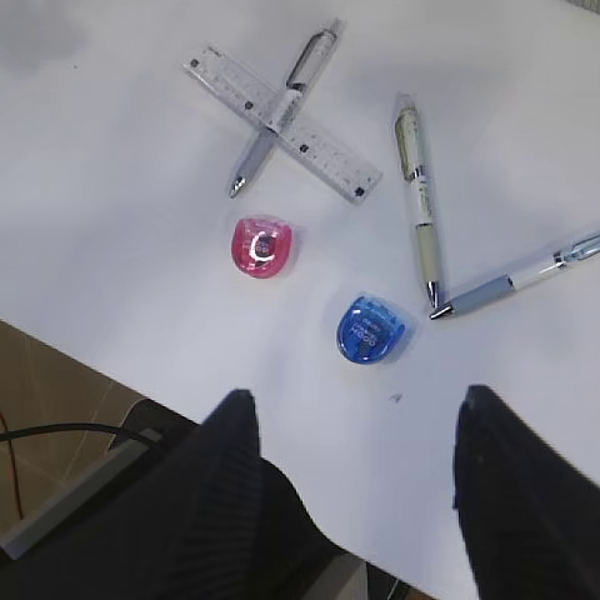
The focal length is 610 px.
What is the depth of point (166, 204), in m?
0.443
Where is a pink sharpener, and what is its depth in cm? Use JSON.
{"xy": [261, 238], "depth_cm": 40.7}
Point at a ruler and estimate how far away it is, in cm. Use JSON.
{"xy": [228, 80], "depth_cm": 43.8}
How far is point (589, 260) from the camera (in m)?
0.390
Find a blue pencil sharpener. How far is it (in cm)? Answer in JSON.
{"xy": [370, 328], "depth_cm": 38.4}
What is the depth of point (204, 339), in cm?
42.1
